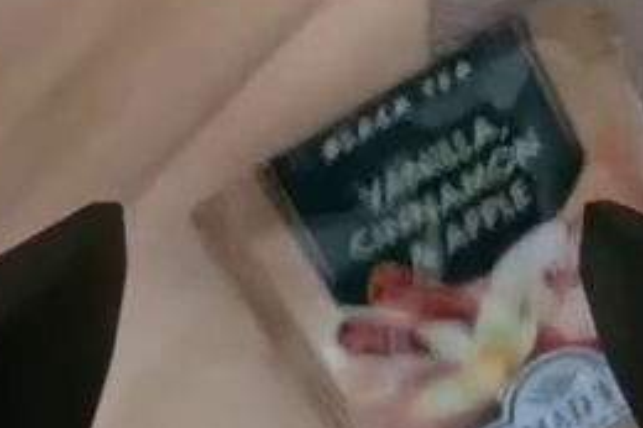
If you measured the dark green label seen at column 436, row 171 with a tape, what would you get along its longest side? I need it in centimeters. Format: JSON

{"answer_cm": 4.3}

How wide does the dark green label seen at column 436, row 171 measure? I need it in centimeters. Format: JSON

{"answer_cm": 3.0}

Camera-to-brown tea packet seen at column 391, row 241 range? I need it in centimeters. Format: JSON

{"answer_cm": 11.7}

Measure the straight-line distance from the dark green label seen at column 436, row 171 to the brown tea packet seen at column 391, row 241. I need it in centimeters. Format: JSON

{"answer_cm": 1.2}

